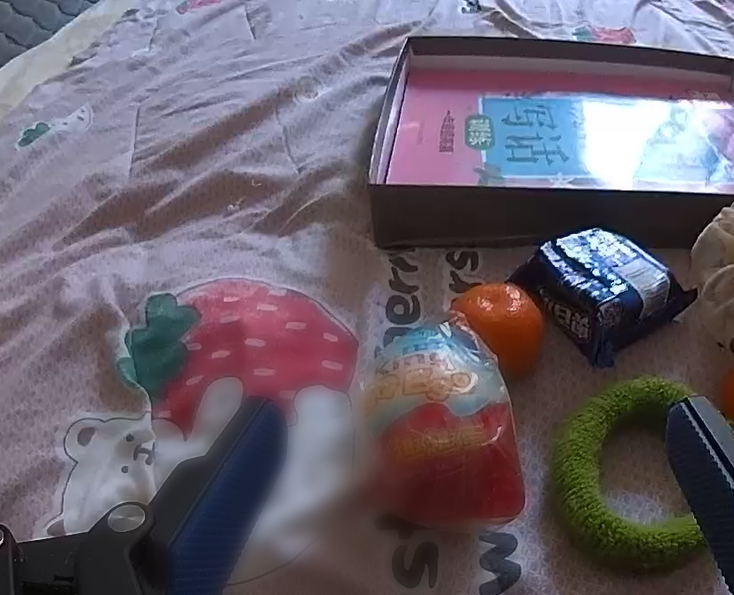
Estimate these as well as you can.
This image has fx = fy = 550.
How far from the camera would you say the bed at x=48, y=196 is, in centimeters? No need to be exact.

About 33 centimetres

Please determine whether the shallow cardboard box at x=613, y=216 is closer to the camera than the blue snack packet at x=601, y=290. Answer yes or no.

No

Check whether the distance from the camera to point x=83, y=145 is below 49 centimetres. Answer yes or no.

Yes

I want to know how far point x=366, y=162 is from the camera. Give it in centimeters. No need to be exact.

About 34 centimetres

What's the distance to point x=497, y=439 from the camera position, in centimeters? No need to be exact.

About 16 centimetres

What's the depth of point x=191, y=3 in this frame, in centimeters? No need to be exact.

About 61 centimetres

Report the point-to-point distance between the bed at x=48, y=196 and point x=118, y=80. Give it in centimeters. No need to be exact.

About 19 centimetres

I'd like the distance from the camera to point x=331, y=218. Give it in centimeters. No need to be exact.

About 31 centimetres

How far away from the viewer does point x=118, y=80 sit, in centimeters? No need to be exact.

About 46 centimetres

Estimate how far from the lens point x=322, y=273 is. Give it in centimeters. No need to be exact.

About 27 centimetres

